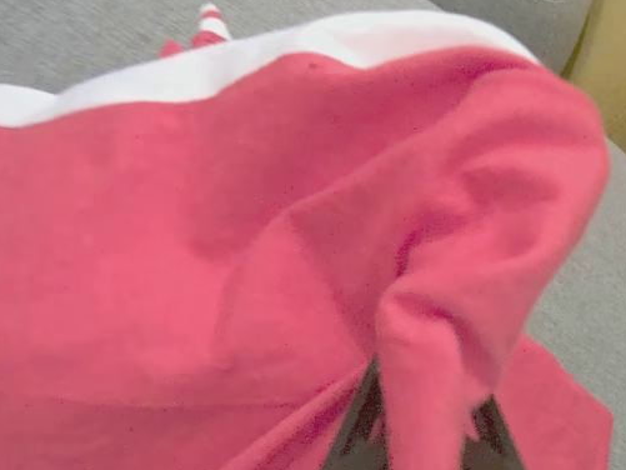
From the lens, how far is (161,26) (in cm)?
26.6

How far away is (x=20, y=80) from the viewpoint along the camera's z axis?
22.8cm

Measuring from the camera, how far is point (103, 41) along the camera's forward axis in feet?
0.82

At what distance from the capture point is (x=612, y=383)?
0.28 m

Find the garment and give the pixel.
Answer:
[50,375]

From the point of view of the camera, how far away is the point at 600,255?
0.33 metres
